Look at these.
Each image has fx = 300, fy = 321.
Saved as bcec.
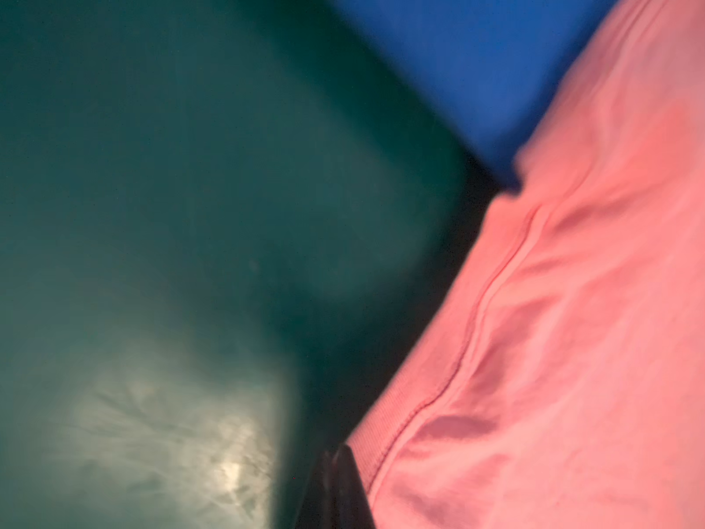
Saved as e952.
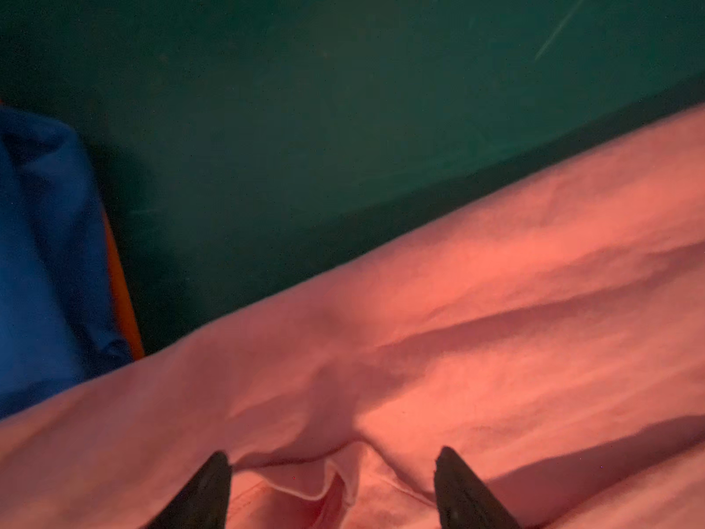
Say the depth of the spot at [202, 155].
129 millimeters
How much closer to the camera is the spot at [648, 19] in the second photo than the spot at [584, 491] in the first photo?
60 millimeters
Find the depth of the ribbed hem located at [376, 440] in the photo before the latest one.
131 millimeters
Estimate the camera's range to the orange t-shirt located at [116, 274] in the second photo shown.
118 millimeters
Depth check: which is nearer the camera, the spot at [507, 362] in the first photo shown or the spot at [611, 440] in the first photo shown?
The spot at [507, 362] in the first photo shown
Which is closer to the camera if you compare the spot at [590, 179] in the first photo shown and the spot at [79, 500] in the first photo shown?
The spot at [79, 500] in the first photo shown
